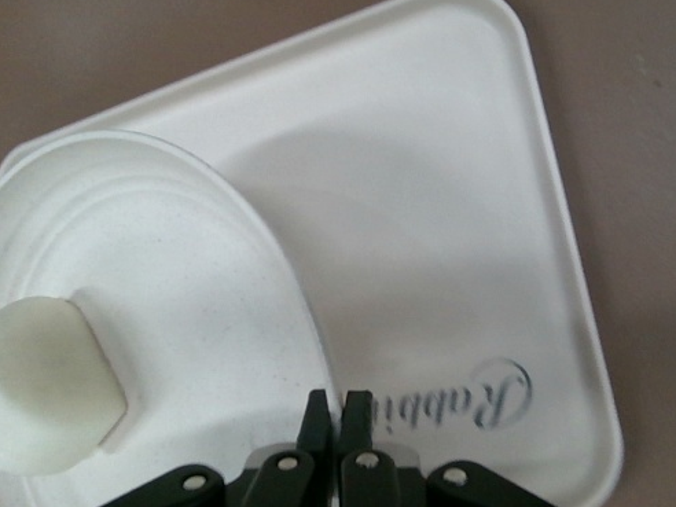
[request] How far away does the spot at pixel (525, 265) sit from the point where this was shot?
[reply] Around 20.8 centimetres
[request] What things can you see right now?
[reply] I can see a white tray with printed lettering, a round white plate, a pale rounded item on the plate, a brown surface and my black gripper.
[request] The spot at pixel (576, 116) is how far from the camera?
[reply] Around 20.2 centimetres
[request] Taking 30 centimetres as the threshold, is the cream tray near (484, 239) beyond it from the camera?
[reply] No
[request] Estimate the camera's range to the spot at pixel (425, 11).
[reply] Around 21.8 centimetres
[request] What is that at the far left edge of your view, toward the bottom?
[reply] It is a smooth, off-white rounded item that looks like a steamed bun.
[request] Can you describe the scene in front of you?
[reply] A white rectangular tray with rounded corners and upside-down lettering lies on a brown surface. A round white plate overlaps its left side, with a smooth off-white item sitting on it. The black fingers of my gripper reach in from the bottom edge.
